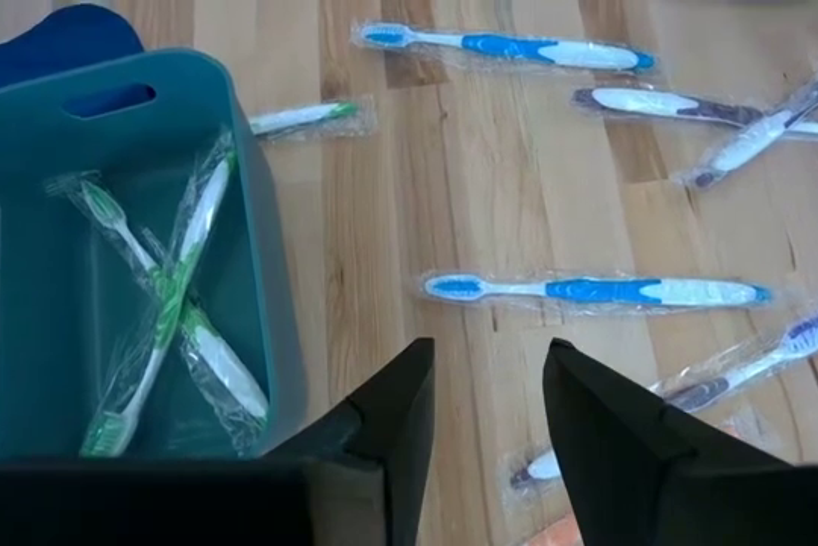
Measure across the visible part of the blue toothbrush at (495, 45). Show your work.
Physical span: about 19.1 cm
Edges: (359, 33), (655, 61)
Span in the image = sqrt((655 - 359)^2 + (61 - 33)^2) = 297 px
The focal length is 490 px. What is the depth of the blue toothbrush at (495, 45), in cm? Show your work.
Depth = focal length * physical span / span in the image = 490 * 19.1 / 297 = 31.5 cm
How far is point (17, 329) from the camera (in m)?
0.242
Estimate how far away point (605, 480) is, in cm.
7.4
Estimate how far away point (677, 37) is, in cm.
31.1
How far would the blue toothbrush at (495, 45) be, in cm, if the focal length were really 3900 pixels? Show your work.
Depth = focal length * physical span / span in the image = 3900 * 19.1 / 297 = 250.8 cm
